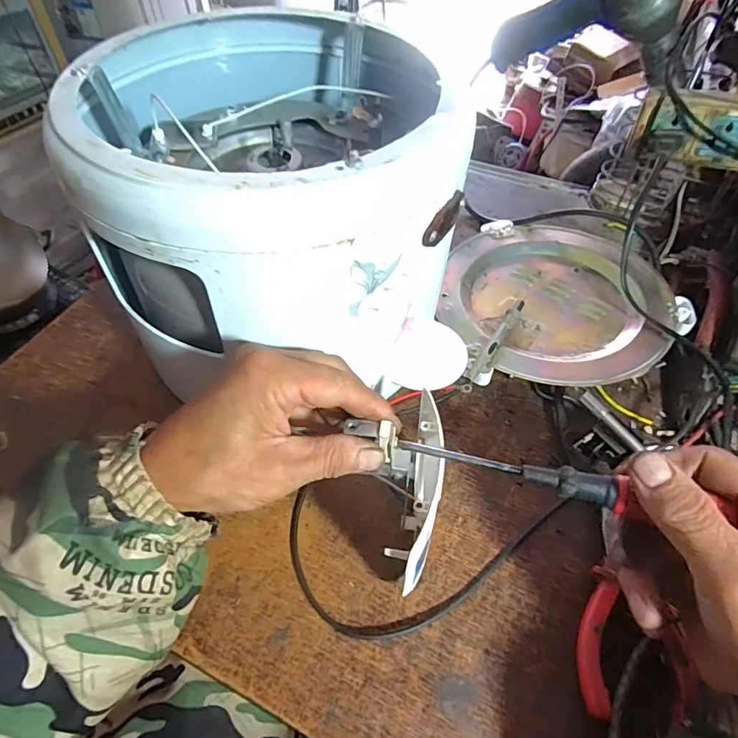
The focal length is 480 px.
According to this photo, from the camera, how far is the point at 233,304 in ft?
0.859

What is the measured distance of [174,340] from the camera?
30.9 centimetres

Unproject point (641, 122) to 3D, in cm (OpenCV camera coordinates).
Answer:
(25.2, -22.9, 46.2)

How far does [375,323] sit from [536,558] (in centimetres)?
19.2

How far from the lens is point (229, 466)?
0.749 ft

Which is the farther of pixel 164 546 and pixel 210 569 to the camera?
pixel 210 569

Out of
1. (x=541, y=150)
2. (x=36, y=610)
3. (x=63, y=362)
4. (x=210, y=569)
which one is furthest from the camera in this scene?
(x=541, y=150)

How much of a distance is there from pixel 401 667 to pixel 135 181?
30.2 centimetres

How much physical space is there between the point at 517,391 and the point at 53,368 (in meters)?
0.397

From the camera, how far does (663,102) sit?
1.465 ft

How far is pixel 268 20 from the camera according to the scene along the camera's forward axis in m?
0.368

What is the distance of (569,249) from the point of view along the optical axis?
49.9 cm

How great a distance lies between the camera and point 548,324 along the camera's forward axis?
44.0 centimetres

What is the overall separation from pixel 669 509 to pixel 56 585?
281 mm

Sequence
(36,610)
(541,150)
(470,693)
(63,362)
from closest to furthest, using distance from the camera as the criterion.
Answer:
(36,610), (470,693), (63,362), (541,150)

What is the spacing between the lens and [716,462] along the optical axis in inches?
9.62

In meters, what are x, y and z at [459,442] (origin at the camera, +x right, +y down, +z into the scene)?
(0.070, 0.057, 0.375)

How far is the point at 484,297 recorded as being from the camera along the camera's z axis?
0.463 m

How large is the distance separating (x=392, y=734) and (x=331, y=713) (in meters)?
0.035

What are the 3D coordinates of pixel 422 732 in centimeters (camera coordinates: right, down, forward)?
(3.0, 20.2, 26.2)

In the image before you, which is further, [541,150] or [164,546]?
[541,150]

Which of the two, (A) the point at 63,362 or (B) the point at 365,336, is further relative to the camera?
(A) the point at 63,362

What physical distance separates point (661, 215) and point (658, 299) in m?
0.163
